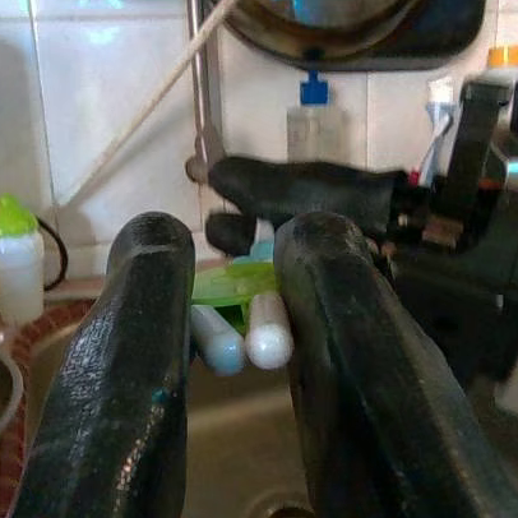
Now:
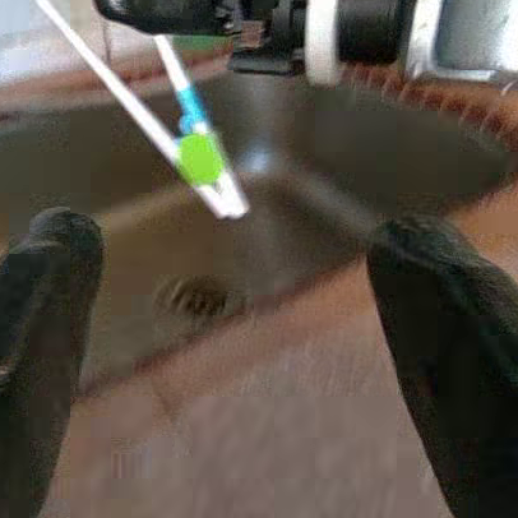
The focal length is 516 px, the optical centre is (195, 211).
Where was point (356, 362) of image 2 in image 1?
out of view
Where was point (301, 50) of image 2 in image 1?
moved
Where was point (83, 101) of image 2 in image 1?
hidden
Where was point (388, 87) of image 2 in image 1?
hidden
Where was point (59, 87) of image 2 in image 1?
hidden
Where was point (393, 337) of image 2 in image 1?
on the gripper
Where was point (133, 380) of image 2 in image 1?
out of view
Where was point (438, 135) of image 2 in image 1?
out of view
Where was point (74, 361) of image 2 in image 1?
on the gripper
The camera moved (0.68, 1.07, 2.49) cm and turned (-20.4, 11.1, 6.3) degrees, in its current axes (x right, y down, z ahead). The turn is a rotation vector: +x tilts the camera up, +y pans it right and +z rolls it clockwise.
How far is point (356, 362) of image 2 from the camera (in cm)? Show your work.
In image 1: out of view, so can't triangulate
Estimated depth: about 20.0 cm
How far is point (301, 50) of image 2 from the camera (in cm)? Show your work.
In image 1: it moved, so can't triangulate
Estimated depth: about 21.3 cm
